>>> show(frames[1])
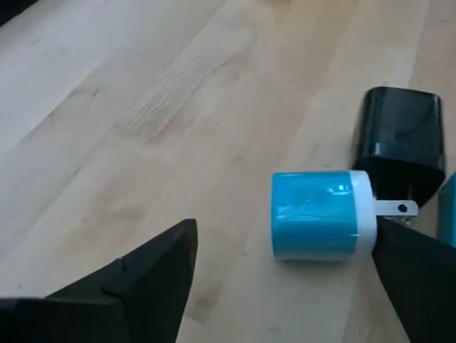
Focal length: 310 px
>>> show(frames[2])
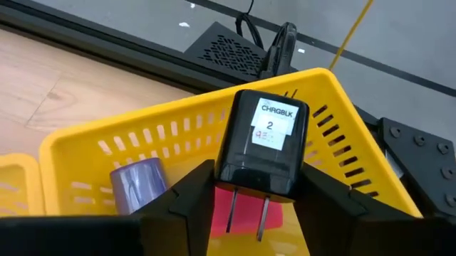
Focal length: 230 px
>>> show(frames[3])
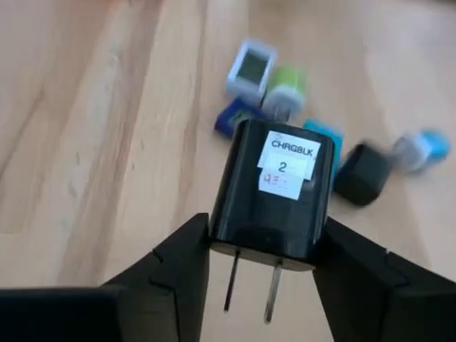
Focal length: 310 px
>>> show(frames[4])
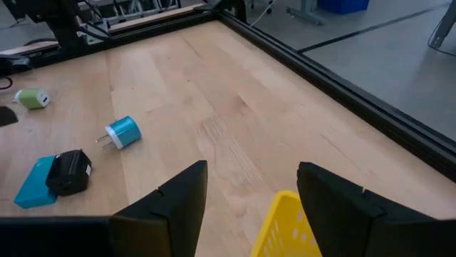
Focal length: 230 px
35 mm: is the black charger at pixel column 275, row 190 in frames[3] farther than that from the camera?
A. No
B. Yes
B
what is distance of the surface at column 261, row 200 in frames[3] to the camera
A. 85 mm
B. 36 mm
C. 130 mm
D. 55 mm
A
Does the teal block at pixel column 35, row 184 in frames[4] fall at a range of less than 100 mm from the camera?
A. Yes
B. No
B
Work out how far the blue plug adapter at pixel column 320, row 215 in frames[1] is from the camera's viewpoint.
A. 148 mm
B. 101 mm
B
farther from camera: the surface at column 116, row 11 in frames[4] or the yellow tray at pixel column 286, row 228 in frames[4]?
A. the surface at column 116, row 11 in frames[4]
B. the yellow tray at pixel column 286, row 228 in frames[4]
A
